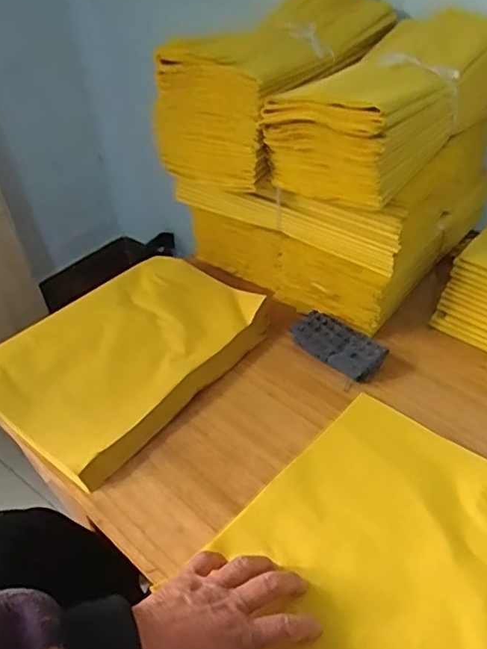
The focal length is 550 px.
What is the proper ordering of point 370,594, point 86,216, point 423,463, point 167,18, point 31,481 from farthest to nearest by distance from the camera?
point 86,216 > point 167,18 > point 31,481 > point 423,463 > point 370,594

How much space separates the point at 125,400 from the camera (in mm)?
560

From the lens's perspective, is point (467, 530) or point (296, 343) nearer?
point (467, 530)

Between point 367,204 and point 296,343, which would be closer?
point 367,204

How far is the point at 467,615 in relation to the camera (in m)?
0.410

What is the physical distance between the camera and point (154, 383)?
58.0cm

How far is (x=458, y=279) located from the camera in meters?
0.628

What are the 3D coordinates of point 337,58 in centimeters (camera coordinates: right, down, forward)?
(10.8, -30.6, 63.9)

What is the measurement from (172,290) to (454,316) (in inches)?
13.39

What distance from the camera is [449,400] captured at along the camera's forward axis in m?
0.573

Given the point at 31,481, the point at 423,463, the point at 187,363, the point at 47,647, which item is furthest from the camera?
the point at 31,481

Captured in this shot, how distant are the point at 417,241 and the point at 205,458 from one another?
1.118ft

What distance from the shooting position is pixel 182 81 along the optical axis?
0.600 m

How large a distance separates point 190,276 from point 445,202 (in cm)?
33.0

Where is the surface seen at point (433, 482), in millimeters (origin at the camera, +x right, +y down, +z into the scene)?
(176, 147, 494)

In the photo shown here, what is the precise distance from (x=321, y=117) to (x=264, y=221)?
6.44 inches

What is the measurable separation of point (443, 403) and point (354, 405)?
9.5 cm

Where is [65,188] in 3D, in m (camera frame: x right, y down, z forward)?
(-0.427, -0.325, 1.344)

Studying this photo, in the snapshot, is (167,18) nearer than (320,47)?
No

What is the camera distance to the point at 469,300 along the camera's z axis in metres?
0.631

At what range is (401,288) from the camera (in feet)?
2.152

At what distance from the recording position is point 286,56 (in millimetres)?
600

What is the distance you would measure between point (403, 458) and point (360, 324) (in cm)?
18.0
